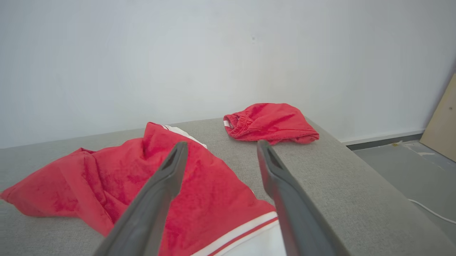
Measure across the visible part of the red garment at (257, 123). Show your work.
Physical span: about 19.3 cm
Endpoints: (224, 123), (308, 123)
Span in the image = 308 - 224 = 84 px
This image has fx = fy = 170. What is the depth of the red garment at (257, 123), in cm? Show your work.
Depth = focal length * physical span / span in the image = 170 * 19.3 / 84 = 39.1 cm
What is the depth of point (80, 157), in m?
0.270
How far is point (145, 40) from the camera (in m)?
0.537
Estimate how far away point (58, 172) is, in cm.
26.2
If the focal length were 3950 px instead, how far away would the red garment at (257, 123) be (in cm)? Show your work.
Depth = focal length * physical span / span in the image = 3950 * 19.3 / 84 = 907.6 cm
